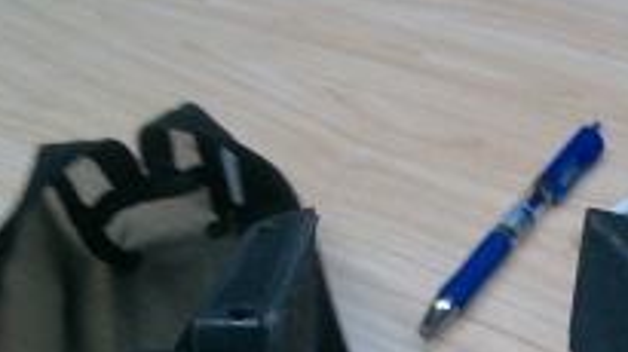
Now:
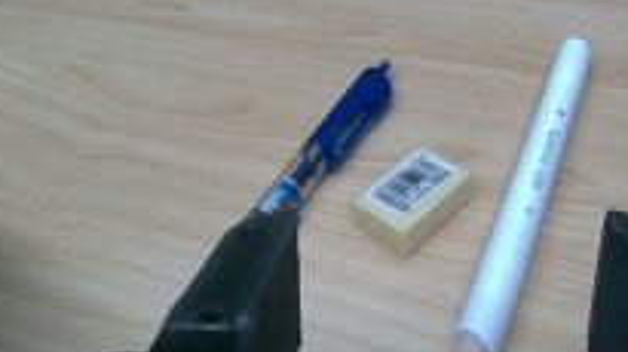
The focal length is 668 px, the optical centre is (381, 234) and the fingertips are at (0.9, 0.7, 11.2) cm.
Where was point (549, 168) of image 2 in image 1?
out of view
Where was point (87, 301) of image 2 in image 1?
[362, 273]
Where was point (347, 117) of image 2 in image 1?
[569, 163]
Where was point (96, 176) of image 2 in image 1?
[359, 180]
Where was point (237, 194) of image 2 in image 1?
[476, 211]
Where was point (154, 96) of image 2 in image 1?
[400, 123]
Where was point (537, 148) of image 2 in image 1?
out of view
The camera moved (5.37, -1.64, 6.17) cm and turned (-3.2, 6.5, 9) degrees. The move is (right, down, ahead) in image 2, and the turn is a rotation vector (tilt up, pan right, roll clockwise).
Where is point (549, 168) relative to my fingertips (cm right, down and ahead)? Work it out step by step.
Match in image 1: out of view, so can't triangulate
Depth: about 20.7 cm
Right of the camera = (x - centre x) * depth / focal length = (549 - 381) * 20.7 / 668 = 5.2 cm
Down from the camera = (y - centre y) * depth / focal length = (168 - 234) * 20.7 / 668 = -2.0 cm
From the fingertips = (right, down, depth) - fingertips = (5.2, -2.0, 20.7) - (0.9, 0.7, 11.2) = (4.3, -2.7, 9.5) cm
If I closed now, would that point be between the fingertips? no
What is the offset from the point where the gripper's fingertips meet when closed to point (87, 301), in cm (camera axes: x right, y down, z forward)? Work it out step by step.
Match in image 1: (362, 273)
Lens distortion: small
Corrected for the turn = (362, 273) rotated by (3.2, -6.5, -9) degrees = (289, 244)
Shift in x = 289 - 87 = 202 px
Pixels from centre = 289 - 381 = -92 px
Depth = (focal length * move right - pixels from centre * move ahead) / shift = (668 * 5.37 - (-92) * 6.17) / 202 = (3587.16 - (-567.64)) / 202 = 4154.8 / 202 = 20.6 cm
Right of the camera = (x - centre x) * depth / focal length = (87 - 381) * 20.6 / 668 = -9.1 cm
Down from the camera = (y - centre y) * depth / focal length = (301 - 234) * 20.6 / 668 = 2.1 cm
From the fingertips = (right, down, depth) - fingertips = (-9.1, 2.1, 20.6) - (0.9, 0.7, 11.2) = (-10.0, 1.4, 9.4) cm
If I closed now, would that point be between the fingertips? no
